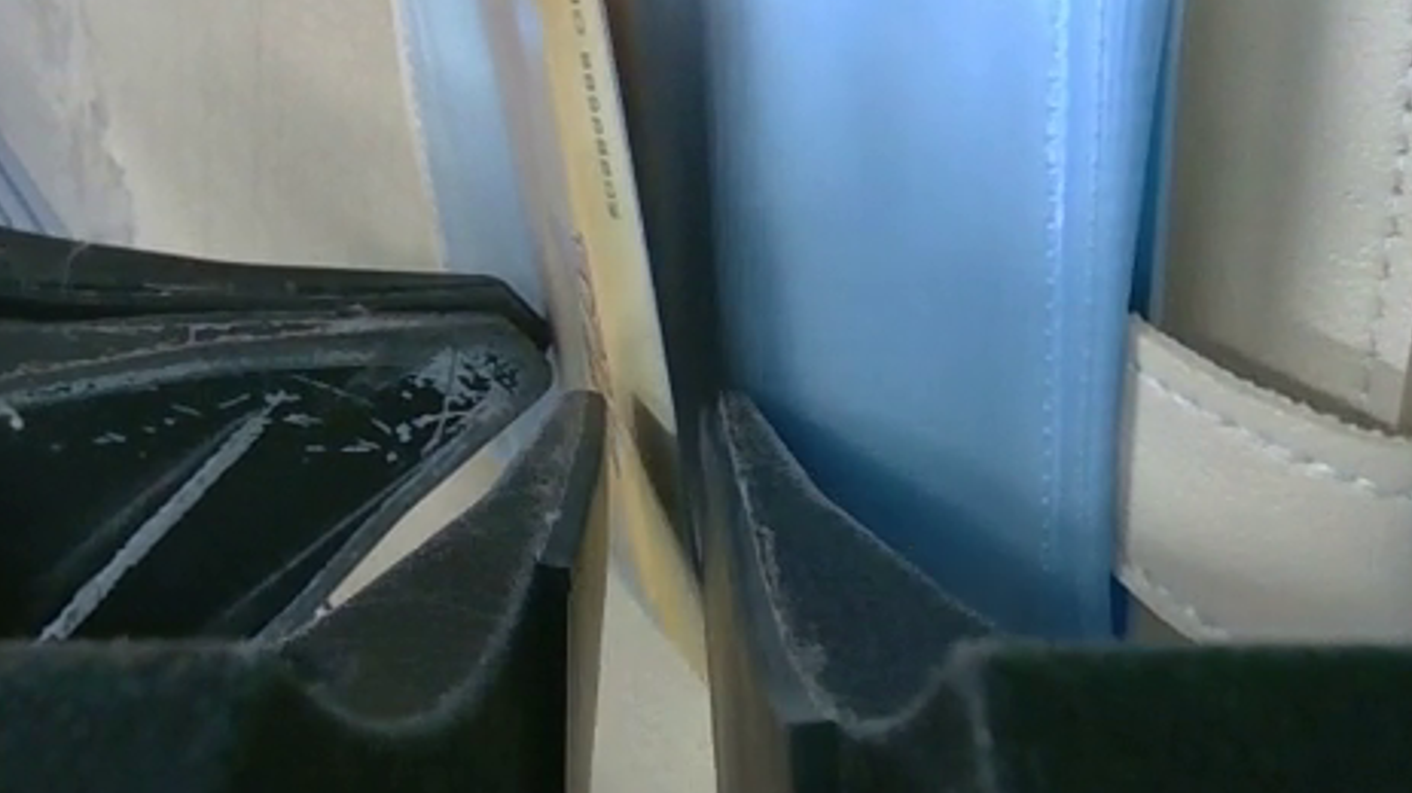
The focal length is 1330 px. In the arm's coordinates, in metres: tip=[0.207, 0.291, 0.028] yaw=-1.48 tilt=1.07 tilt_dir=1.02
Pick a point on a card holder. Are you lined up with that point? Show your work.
Card holder: at (1309, 446)
Going straight down, the gripper lands at: (651, 413)
Offset right in the picture ≈ 0.070 m
Offset up in the picture ≈ 0.022 m, after correcting for the viewing angle (in raw pixels, the point is below the landing spot)
Picture right, in the arm's axes = (cos(yaw), sin(yaw)) = (cos(-1.48), sin(-1.48)) = (0.091, -0.996)
Picture up, in the arm's axes = (-sin(yaw), cos(yaw)) = (0.996, 0.091)
Move = offset right * picture right + offset up * picture up = 0.070 * (0.091, -0.996) + 0.022 * (0.996, 0.091) = (0.028, -0.068) m
Target = tip + move = (0.207, 0.291) + (0.028, -0.068) = (0.235, 0.223) m
Distance to move = sqrt(0.028^2 + (-0.068)^2) = 0.074 m
Lined up (within 0.02 m)? 0.074 >= 0.02, so no
